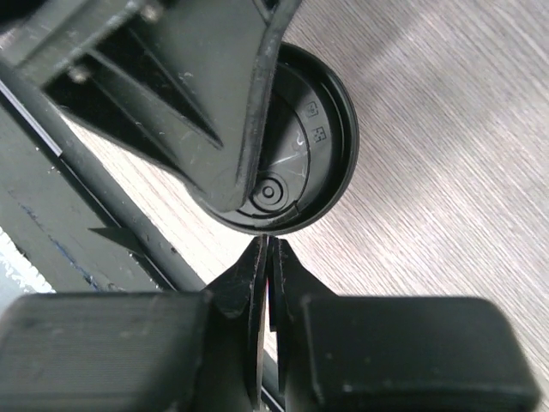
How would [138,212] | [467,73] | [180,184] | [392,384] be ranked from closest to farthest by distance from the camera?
[392,384] → [467,73] → [180,184] → [138,212]

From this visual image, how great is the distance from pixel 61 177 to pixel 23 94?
0.085 metres

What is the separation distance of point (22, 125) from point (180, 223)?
0.180m

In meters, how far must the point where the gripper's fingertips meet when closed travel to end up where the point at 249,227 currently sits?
0.014

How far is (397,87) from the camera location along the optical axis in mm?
215

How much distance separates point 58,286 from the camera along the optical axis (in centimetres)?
33.9

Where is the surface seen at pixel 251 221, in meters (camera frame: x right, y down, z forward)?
(-0.011, 0.007, 0.154)

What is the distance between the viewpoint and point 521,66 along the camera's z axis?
0.637ft

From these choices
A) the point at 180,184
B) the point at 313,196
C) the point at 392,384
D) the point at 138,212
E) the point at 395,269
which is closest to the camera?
the point at 392,384

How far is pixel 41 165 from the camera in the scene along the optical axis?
1.014 ft

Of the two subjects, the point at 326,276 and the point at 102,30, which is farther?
the point at 326,276

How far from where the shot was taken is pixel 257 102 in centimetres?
9.6

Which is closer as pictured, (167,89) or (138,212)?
(167,89)

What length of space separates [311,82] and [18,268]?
1.228 feet

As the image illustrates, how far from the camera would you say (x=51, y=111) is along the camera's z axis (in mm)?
303

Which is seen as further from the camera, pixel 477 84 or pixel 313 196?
pixel 477 84

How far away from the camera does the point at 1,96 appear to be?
0.310 metres

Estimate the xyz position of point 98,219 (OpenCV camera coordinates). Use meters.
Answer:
(-0.163, 0.013, 0.307)

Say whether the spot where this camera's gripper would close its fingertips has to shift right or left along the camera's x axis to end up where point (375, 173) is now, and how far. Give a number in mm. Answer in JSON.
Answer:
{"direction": "right", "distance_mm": 71}

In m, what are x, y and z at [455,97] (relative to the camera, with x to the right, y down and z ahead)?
(0.112, -0.067, 0.207)

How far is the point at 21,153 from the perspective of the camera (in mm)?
312

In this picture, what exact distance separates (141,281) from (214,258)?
81 millimetres

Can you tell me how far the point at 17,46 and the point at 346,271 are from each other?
0.228m

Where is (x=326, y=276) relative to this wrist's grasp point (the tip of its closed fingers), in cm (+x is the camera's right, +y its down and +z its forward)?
(4.2, 3.7, 11.1)

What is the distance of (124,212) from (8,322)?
302 millimetres

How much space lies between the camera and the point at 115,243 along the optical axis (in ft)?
0.991

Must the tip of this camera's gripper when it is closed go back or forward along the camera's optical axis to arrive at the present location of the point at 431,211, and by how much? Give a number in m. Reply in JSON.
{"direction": "forward", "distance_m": 0.078}
